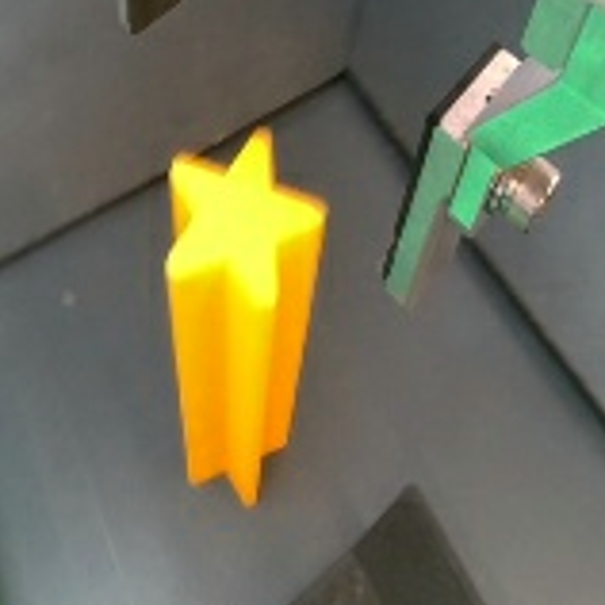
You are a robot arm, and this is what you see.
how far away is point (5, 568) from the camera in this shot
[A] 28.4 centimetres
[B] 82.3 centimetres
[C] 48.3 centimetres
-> A
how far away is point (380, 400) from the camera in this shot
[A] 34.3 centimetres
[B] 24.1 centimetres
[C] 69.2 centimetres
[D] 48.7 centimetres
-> A
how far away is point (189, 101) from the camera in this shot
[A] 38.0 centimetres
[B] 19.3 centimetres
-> A
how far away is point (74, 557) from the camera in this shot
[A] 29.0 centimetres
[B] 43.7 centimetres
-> A
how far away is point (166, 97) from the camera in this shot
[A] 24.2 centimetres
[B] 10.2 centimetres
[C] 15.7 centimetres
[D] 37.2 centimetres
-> D
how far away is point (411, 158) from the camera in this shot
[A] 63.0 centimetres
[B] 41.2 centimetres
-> B
